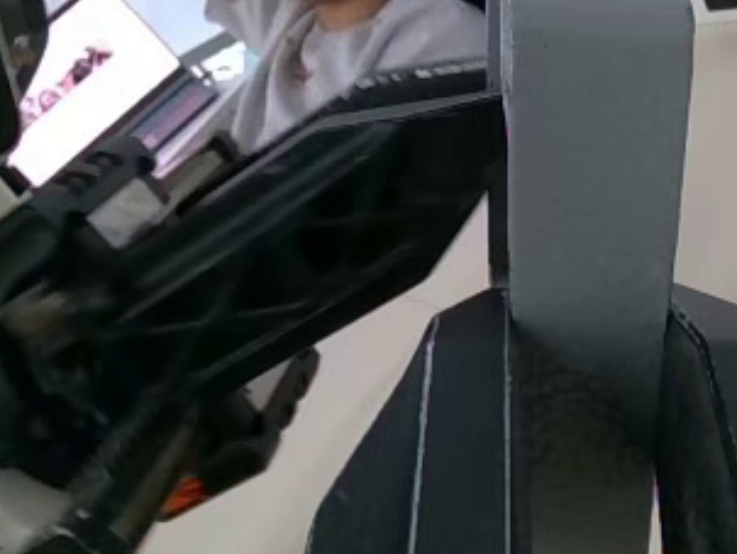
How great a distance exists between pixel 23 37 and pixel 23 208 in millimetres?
49

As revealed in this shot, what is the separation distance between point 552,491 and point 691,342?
0.074 ft

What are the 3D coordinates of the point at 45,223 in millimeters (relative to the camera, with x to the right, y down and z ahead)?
(-51, -9, 161)

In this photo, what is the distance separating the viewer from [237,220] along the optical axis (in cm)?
14.2

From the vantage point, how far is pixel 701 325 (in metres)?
0.082

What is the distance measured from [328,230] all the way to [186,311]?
0.087 feet

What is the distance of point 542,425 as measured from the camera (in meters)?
0.089

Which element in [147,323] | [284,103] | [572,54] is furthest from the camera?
[284,103]

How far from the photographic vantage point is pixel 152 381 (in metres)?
0.157

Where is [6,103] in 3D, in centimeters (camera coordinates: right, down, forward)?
(-6.4, -3.1, 18.0)

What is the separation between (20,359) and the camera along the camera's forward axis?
16.0 centimetres

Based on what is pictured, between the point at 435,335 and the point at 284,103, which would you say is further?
the point at 284,103

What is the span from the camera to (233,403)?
0.164 m

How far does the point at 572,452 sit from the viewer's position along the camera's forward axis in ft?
0.296

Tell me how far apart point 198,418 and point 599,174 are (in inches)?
3.89

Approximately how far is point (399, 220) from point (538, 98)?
0.189ft

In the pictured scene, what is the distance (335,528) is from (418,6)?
1011 millimetres

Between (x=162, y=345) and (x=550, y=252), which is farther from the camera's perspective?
(x=162, y=345)

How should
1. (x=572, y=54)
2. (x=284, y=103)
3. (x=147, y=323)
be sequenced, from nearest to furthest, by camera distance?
(x=572, y=54), (x=147, y=323), (x=284, y=103)

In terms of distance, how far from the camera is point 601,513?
0.093 metres

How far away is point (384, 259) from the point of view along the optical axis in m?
0.139

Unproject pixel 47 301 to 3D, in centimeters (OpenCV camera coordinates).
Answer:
(-4.9, 0.4, 15.5)

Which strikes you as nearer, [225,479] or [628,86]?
[628,86]
